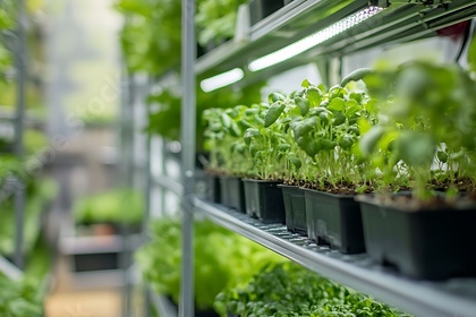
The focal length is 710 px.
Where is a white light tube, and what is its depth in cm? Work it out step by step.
Location: (313, 40)
Edge pixels: (249, 69), (382, 8)
Size in the image = sqrt((382 - 249)^2 + (69 - 8)^2) = 146 px
Actual size ≈ 22.4 cm
Depth = focal length * actual size / size in the image = 710 * 22.4 / 146 = 108.9 cm
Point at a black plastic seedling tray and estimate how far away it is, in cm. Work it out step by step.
Location: (264, 200)
Edge pixels: (247, 179), (281, 222)
Size in the image = sqrt((281 - 247)^2 + (222 - 179)^2) = 55 px
Actual size ≈ 8.1 cm
Depth = focal length * actual size / size in the image = 710 * 8.1 / 55 = 104.6 cm
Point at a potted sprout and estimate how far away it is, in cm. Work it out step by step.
Location: (329, 162)
Edge pixels: (322, 87), (340, 250)
Size in the image = sqrt((340 - 322)^2 + (250 - 87)^2) = 164 px
Actual size ≈ 20.9 cm
Depth = focal length * actual size / size in the image = 710 * 20.9 / 164 = 90.5 cm
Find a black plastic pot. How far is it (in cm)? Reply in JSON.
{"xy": [426, 240], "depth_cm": 71.6}
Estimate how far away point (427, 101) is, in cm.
68.0
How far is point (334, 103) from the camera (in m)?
0.908
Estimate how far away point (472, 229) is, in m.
0.719
